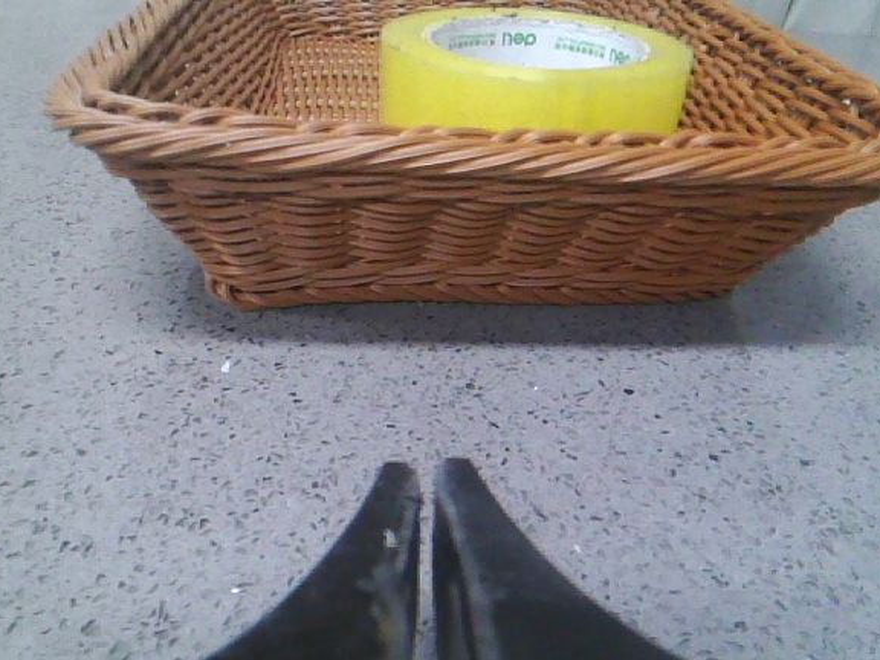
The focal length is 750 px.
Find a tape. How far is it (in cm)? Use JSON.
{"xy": [463, 67], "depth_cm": 23.8}
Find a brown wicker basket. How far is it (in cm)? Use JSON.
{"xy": [372, 222], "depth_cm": 20.4}
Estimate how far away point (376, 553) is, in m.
0.08
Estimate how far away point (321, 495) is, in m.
0.18
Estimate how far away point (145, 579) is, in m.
0.16
